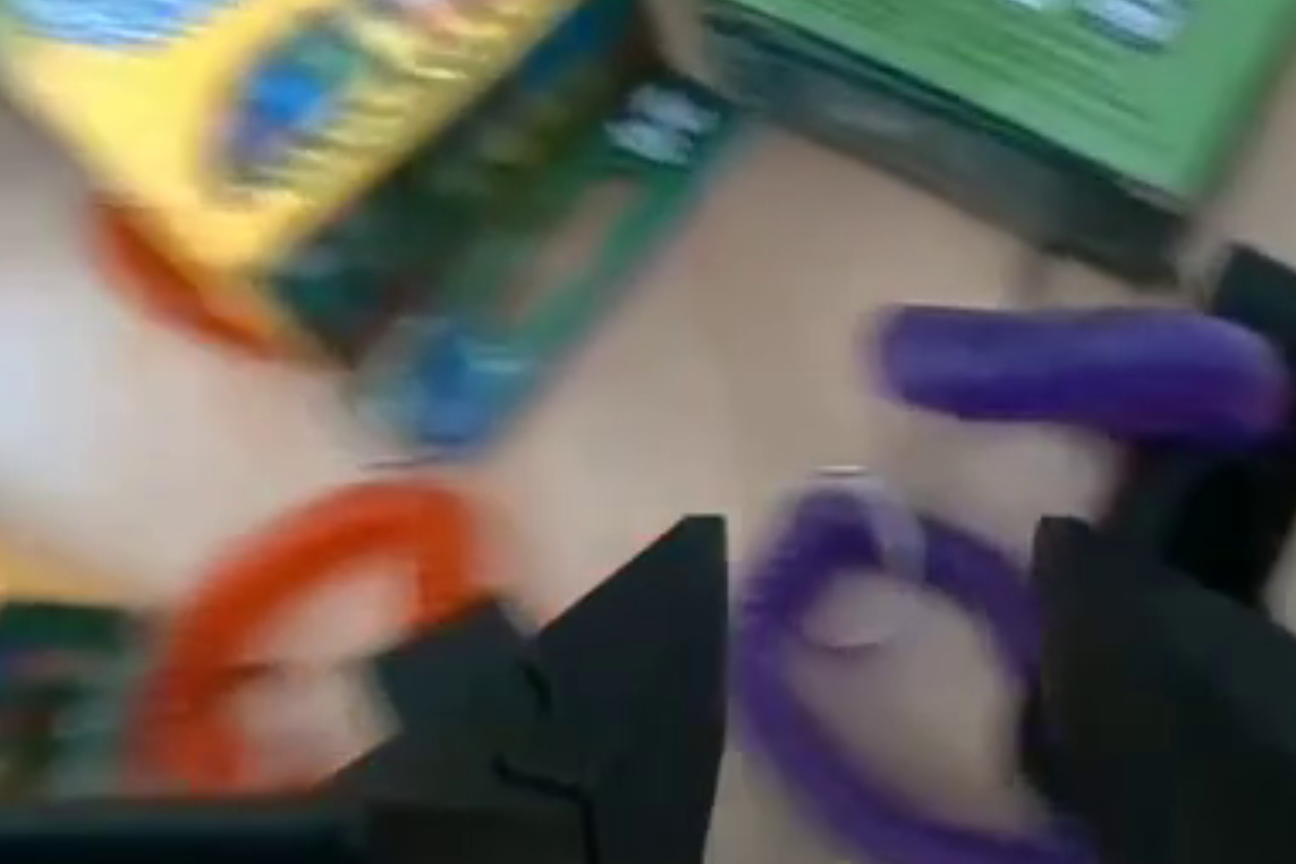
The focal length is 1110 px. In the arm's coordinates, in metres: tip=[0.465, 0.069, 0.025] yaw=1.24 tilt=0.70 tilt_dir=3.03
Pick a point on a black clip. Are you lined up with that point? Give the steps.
Black clip: at (1260, 508)
Spot straight below the gripper: (922, 606)
Gap right in the image ≈ 0.038 m
Gap up in the image ≈ 0.008 m
Image right, in the arm's axes = (cos(yaw), sin(yaw)) = (cos(1.24), sin(1.24)) = (0.325, 0.946)
Image up, in the arm's axes = (-sin(yaw), cos(yaw)) = (-0.946, 0.325)
Move = gap right · image right + gap up · image up = 0.038 · (0.325, 0.946) + 0.008 · (-0.946, 0.325) = (0.005, 0.039) m
Target = tip + move = (0.465, 0.069) + (0.005, 0.039) = (0.470, 0.108) m
Length of the move = √(0.005² + 0.039²) = 0.039 m
Lined up (within 0.02 m)? 0.039 ≥ 0.02, so no
